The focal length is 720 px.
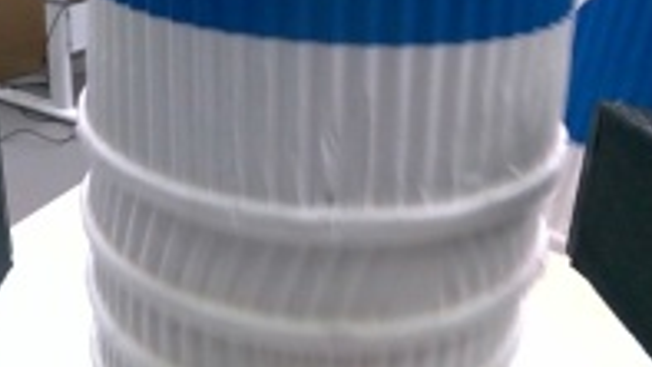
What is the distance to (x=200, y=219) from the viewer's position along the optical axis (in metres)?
0.079

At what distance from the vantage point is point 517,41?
3.51 inches

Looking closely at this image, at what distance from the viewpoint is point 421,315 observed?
3.43 inches

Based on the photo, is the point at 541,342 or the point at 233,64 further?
the point at 541,342

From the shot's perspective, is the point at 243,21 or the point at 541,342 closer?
the point at 243,21

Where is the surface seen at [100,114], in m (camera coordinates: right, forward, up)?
(-0.028, 0.087, 0.009)

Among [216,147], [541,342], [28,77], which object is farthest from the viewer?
[28,77]

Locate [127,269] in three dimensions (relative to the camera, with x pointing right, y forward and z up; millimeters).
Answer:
(-25, 88, -11)

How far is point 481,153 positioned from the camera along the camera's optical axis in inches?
3.45

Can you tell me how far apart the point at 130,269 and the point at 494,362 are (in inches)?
2.25

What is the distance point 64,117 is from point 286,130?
2.307 meters

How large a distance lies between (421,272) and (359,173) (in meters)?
0.015

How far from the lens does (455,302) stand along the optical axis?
9.2 cm

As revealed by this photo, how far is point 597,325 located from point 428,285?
0.492 metres

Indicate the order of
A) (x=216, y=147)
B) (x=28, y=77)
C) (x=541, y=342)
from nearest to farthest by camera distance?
(x=216, y=147)
(x=541, y=342)
(x=28, y=77)

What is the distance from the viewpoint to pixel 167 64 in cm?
8.7

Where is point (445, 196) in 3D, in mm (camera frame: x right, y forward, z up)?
(13, 81, -1)

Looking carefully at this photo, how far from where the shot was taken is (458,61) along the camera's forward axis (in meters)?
0.085

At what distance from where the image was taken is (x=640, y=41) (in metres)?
0.155

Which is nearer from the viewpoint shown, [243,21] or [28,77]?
[243,21]

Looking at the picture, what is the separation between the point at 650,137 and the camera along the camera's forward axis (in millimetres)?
93
